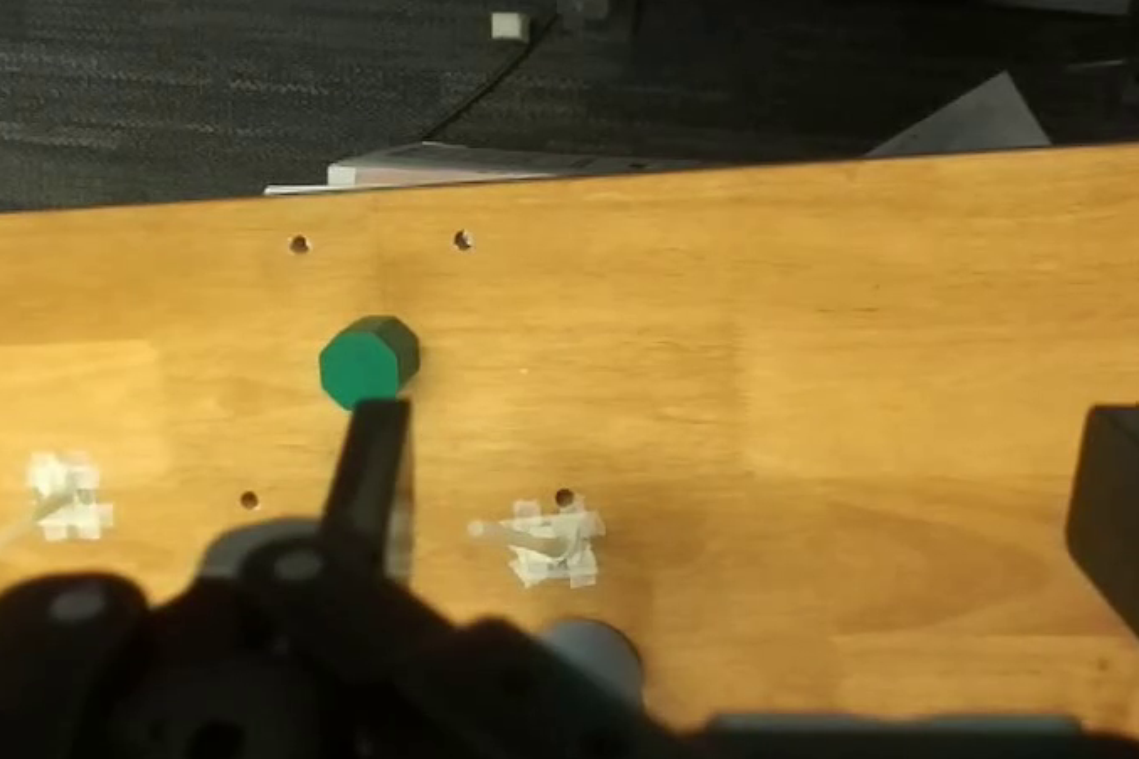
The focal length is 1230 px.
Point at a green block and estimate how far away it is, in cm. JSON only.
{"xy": [372, 352], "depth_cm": 55.2}
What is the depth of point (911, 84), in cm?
125.6
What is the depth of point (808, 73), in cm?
127.2
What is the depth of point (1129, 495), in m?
0.147
